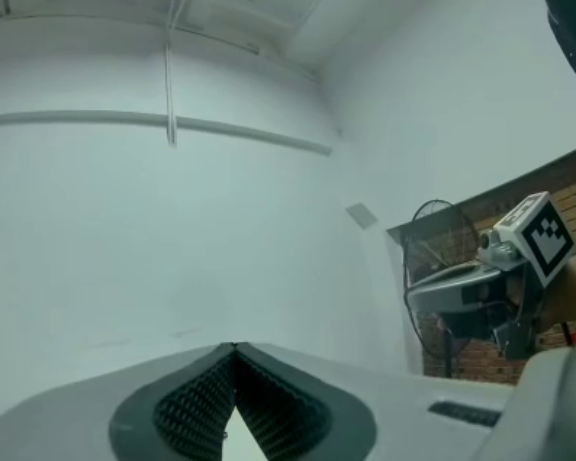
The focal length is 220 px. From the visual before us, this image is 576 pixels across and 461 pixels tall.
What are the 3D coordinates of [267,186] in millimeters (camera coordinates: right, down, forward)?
(-117, -268, 1311)

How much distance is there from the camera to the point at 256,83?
151.6 cm

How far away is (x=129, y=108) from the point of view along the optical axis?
86.3 centimetres

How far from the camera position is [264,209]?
124.5 centimetres

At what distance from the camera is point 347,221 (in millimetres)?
1681

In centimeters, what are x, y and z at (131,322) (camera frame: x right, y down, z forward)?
(-60.0, 37.3, 67.4)

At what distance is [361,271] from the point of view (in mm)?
1618

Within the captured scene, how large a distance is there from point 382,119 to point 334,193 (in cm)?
71.6

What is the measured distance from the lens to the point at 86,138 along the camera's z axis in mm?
731

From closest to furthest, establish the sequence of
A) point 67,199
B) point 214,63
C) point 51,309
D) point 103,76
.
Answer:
1. point 51,309
2. point 67,199
3. point 103,76
4. point 214,63

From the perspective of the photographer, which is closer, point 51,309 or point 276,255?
point 51,309

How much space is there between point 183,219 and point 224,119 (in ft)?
2.268

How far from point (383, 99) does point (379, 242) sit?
112.6cm

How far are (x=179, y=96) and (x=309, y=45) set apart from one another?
5.053 ft

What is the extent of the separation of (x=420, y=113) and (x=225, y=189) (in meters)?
1.469

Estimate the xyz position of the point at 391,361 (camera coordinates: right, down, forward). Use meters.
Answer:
(0.811, 0.954, 1.494)

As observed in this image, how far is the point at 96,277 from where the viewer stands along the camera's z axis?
2.086 feet

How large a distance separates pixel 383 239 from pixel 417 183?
45.9 cm

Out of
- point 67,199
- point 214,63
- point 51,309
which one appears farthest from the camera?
point 214,63

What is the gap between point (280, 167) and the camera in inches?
56.47

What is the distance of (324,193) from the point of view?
1615mm

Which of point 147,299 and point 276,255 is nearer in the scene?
point 147,299

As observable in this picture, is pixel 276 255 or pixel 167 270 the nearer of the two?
pixel 167 270
